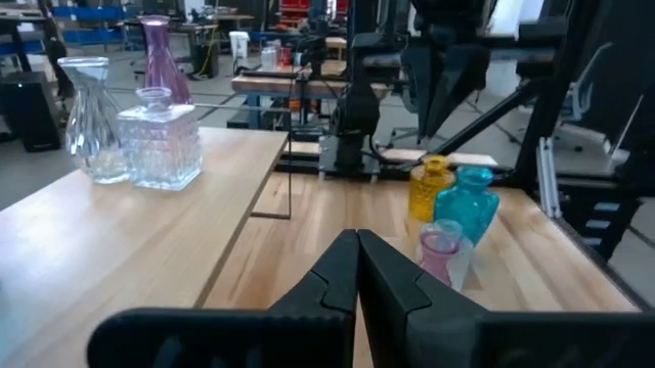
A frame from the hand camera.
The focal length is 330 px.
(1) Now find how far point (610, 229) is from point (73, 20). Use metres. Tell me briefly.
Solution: Roughly 6.14 meters.
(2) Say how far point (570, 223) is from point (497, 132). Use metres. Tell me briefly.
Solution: It comes to 3.52 meters.
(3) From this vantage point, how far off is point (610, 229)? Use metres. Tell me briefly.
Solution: Somewhere near 0.70 meters.
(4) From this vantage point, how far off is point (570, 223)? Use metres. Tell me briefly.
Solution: About 0.70 meters from the camera.
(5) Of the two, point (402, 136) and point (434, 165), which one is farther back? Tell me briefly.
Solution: Point (402, 136) is more distant.
